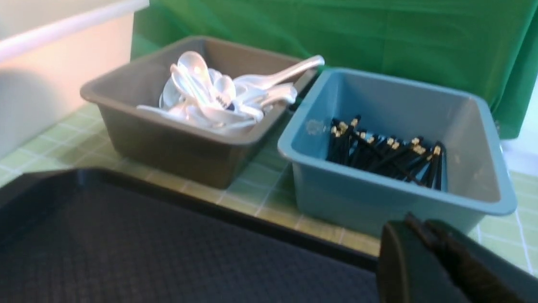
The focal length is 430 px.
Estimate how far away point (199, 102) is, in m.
0.494
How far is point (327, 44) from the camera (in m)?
0.588
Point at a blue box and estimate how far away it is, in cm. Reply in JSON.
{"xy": [407, 108], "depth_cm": 55.8}
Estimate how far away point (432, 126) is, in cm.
55.5
